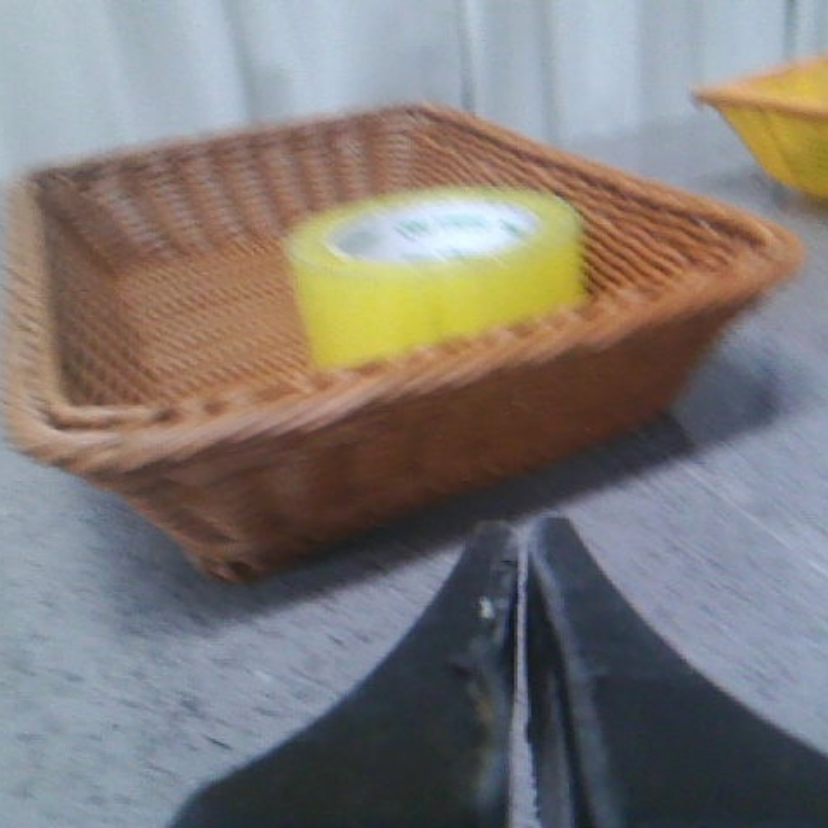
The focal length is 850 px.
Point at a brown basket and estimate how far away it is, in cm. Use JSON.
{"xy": [482, 388], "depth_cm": 22.6}
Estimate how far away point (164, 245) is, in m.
0.463
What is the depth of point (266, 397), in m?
0.203
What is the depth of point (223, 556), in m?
0.237
